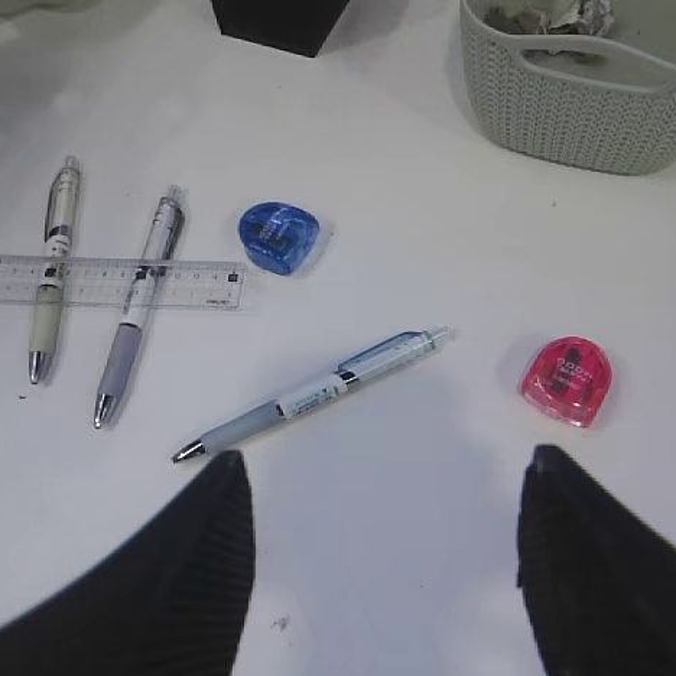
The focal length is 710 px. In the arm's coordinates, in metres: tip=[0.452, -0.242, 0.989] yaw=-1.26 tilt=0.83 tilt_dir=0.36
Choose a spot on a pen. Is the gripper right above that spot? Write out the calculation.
Pen: pixel (406, 347)
Going straight down, the gripper lands at: (403, 565)
Gap right in the image ≈ 0.005 m
Gap up in the image ≈ 0.103 m
Image right, in the arm's axes = (cos(yaw), sin(yaw)) = (cos(-1.26), sin(-1.26)) = (0.306, -0.952)
Image up, in the arm's axes = (-sin(yaw), cos(yaw)) = (0.952, 0.306)
Move = gap right * image right + gap up * image up = 0.005 * (0.306, -0.952) + 0.103 * (0.952, 0.306) = (0.100, 0.027) m
Target = tip + move = (0.452, -0.242) + (0.100, 0.027) = (0.552, -0.215) m
Length of the move = sqrt(0.100^2 + 0.027^2) = 0.104 m
Lined up (within 0.02 m)? 0.104 >= 0.02, so no
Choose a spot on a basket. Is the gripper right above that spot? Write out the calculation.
Basket: pixel (621, 111)
Going straight down, the gripper lands at: (403, 565)
Gap right in the image ≈ 0.115 m
Gap up in the image ≈ 0.209 m
Image right, in the arm's axes = (cos(yaw), sin(yaw)) = (cos(-1.26), sin(-1.26)) = (0.306, -0.952)
Image up, in the arm's axes = (-sin(yaw), cos(yaw)) = (0.952, 0.306)
Move = gap right * image right + gap up * image up = 0.115 * (0.306, -0.952) + 0.209 * (0.952, 0.306) = (0.234, -0.046) m
Target = tip + move = (0.452, -0.242) + (0.234, -0.046) = (0.686, -0.288) m
Length of the move = sqrt(0.234^2 + (-0.046)^2) = 0.238 m
Lined up (within 0.02 m)? 0.238 >= 0.02, so no
